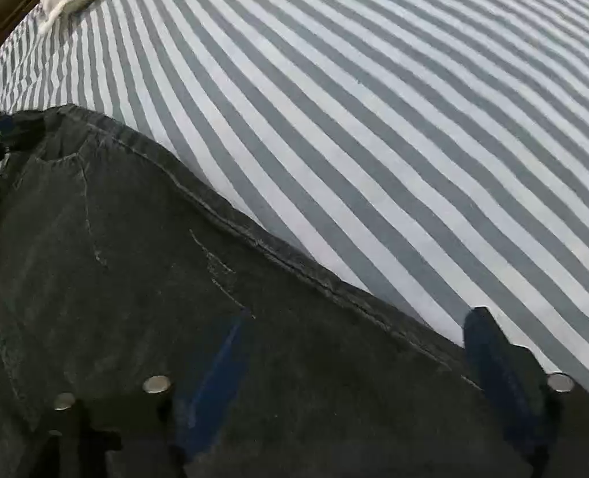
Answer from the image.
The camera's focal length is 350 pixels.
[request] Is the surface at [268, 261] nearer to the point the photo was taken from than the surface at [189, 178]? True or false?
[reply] True.
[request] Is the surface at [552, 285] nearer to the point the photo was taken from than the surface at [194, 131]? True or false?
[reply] True.
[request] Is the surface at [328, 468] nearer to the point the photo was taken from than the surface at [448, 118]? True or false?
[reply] True.
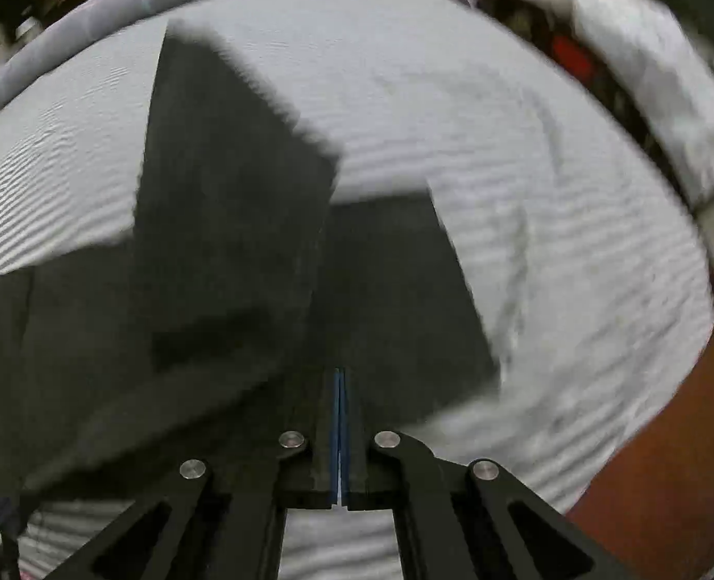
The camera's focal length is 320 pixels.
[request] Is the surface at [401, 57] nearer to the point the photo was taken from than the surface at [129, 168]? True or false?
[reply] False.
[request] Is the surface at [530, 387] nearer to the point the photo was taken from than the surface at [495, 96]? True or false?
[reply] True.
